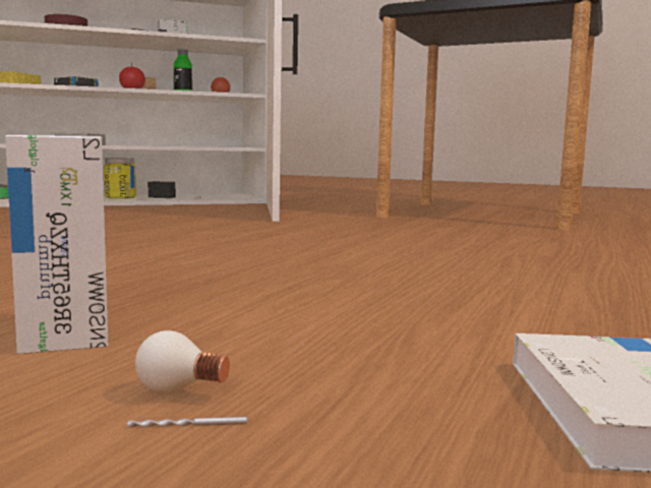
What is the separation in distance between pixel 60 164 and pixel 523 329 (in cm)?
40.0

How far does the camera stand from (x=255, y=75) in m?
1.74

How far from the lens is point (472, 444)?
1.086 ft

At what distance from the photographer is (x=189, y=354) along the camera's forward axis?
373 millimetres

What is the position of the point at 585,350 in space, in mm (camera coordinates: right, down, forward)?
(171, 70, 420)

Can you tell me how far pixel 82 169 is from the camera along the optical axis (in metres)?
0.44

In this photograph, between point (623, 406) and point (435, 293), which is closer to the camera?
point (623, 406)

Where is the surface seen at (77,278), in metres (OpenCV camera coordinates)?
(-0.183, 0.025, 0.451)

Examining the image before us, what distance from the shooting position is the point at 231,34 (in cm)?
184.5

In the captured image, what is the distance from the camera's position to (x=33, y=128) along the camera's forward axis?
1.69m

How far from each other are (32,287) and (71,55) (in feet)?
4.78

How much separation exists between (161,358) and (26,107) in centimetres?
155.9

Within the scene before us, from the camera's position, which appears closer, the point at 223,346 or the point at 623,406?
the point at 623,406

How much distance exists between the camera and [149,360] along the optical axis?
0.37 metres

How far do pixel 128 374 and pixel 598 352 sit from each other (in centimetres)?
31.2

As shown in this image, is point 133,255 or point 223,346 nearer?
point 223,346

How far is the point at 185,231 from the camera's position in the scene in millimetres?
1113
